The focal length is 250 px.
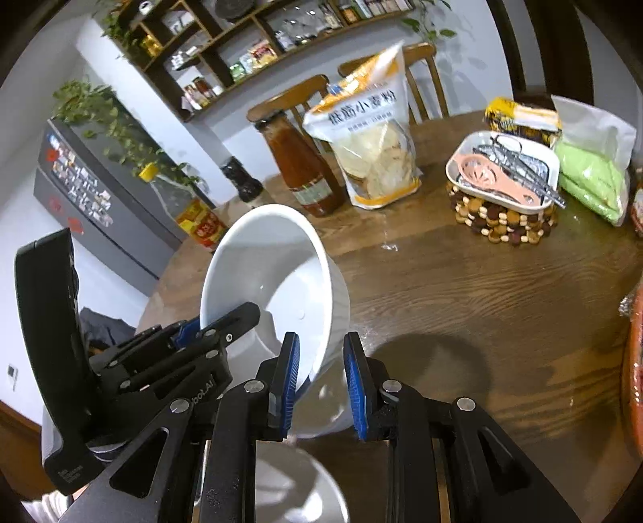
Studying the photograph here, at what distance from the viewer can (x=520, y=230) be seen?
0.21 m

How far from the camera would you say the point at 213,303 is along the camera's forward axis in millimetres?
162

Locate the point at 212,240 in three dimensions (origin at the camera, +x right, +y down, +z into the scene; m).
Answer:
(-0.199, -0.064, 0.428)

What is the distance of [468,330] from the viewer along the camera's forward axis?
0.657ft

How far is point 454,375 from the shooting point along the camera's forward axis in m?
0.18

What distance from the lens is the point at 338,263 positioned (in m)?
0.33

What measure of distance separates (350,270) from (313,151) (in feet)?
0.59

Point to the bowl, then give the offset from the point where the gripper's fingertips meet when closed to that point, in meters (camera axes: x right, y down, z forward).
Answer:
(277, 257), offset (-0.030, -0.049, 0.041)

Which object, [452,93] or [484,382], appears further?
[452,93]

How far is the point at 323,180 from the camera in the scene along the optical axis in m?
0.35

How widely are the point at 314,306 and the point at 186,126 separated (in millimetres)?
1399

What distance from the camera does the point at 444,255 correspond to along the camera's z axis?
25.7 centimetres

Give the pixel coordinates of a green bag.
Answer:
(590, 177)

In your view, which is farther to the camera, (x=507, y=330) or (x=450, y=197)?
(x=450, y=197)

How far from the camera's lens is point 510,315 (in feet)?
0.60

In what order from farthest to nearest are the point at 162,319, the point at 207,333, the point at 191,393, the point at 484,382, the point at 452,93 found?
the point at 452,93 > the point at 162,319 > the point at 484,382 > the point at 207,333 > the point at 191,393

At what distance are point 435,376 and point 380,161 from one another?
0.838 feet

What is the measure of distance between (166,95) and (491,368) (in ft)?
5.16

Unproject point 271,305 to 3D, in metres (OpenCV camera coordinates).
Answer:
(-0.036, 0.022, 0.180)
